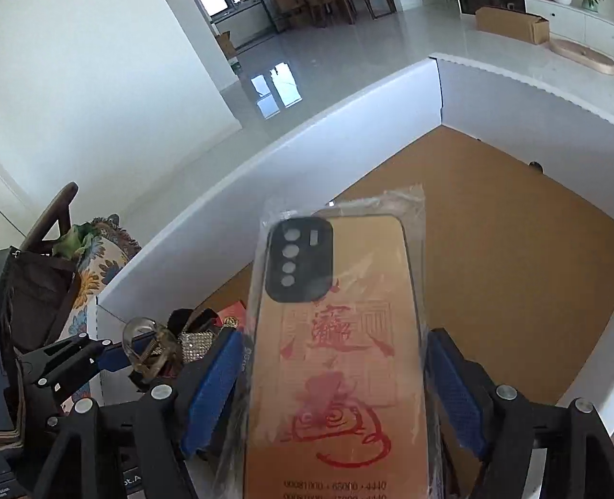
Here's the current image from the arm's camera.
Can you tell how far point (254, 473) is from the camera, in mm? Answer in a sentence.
Relative to the camera, point (254, 473) sits at a depth of 84 mm.
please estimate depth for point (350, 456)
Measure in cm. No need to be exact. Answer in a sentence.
Point (350, 456) is at a depth of 8 cm.
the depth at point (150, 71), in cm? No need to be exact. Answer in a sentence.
Relative to the camera, point (150, 71) sits at a depth of 129 cm.
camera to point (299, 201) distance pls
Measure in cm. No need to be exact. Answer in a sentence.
From where the picture was taken, point (299, 201) is about 28 cm away.
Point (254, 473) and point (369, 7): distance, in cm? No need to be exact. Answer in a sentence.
Taking depth into account, point (254, 473) and point (369, 7) are 448 cm apart.
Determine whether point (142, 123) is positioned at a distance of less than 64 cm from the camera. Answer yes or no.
no
